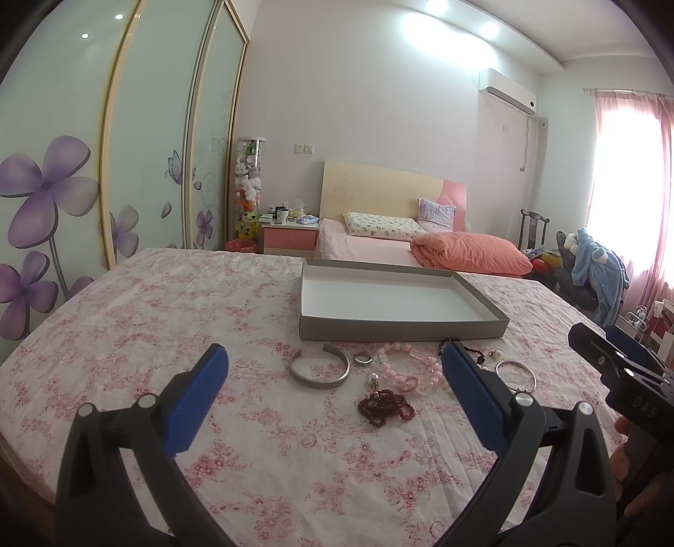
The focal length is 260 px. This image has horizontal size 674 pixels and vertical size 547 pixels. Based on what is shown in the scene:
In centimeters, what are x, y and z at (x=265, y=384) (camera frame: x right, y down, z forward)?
(-7.1, 11.1, 23.8)

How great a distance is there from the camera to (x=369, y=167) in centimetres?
221.4

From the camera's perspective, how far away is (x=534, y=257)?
6.460ft

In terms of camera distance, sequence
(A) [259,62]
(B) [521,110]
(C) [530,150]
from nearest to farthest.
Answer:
(A) [259,62], (B) [521,110], (C) [530,150]

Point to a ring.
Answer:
(362, 359)

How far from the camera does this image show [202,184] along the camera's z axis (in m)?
1.593

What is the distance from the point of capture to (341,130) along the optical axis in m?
2.107

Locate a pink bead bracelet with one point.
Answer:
[411, 370]

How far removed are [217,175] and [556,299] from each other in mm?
2261

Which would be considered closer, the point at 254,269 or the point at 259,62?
the point at 254,269

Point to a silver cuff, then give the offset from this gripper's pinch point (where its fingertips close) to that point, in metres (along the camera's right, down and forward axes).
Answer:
[319, 368], offset (-0.018, 0.069, 0.141)

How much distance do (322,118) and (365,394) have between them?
237.6cm

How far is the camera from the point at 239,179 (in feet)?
6.543

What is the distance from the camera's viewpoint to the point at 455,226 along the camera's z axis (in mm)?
2400

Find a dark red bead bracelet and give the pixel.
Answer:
[386, 404]

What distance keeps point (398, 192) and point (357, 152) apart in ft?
1.778

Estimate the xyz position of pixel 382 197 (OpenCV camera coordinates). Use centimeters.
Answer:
(43.1, -71.5, 230.8)

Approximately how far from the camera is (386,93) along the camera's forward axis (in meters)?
1.985

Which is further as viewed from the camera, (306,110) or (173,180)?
(306,110)

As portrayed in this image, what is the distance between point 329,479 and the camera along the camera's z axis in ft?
0.493

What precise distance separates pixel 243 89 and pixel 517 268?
263.4 centimetres
